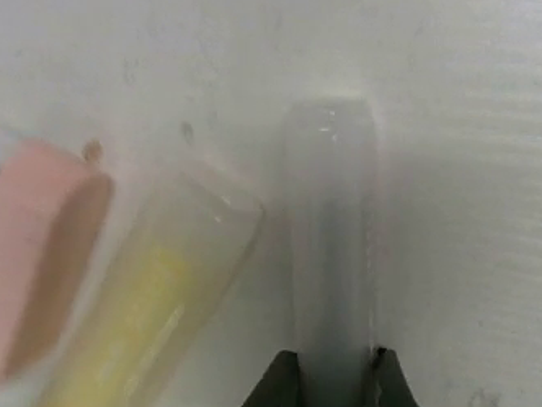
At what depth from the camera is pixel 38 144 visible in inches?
5.83

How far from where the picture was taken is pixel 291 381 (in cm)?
12.0

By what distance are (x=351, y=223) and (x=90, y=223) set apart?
61 millimetres

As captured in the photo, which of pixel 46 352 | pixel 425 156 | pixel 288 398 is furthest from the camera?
pixel 46 352

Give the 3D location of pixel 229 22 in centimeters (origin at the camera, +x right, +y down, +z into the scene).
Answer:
(-0.8, -3.7, 14.3)

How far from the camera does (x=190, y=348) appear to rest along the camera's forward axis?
0.519 ft

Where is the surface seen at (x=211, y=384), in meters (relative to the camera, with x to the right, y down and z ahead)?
(-0.015, 0.045, 0.161)

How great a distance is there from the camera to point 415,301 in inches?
5.54

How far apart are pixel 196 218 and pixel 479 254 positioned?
64mm

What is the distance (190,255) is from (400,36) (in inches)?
2.56

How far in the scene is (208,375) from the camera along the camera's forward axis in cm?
16.0

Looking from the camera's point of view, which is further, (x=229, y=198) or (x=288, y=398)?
(x=229, y=198)

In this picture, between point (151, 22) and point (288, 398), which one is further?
point (151, 22)

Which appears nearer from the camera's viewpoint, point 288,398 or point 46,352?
point 288,398

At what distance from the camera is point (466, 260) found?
0.136 metres

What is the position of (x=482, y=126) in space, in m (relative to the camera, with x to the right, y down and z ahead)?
(0.043, -0.016, 0.130)

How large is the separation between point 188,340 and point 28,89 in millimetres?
68

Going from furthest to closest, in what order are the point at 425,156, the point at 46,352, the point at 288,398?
1. the point at 46,352
2. the point at 425,156
3. the point at 288,398

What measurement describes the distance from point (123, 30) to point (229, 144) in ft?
0.109

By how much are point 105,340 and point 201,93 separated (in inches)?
2.42

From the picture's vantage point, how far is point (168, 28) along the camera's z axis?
0.483 ft

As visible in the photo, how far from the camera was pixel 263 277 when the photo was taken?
0.150 metres

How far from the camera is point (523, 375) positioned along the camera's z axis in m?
0.136
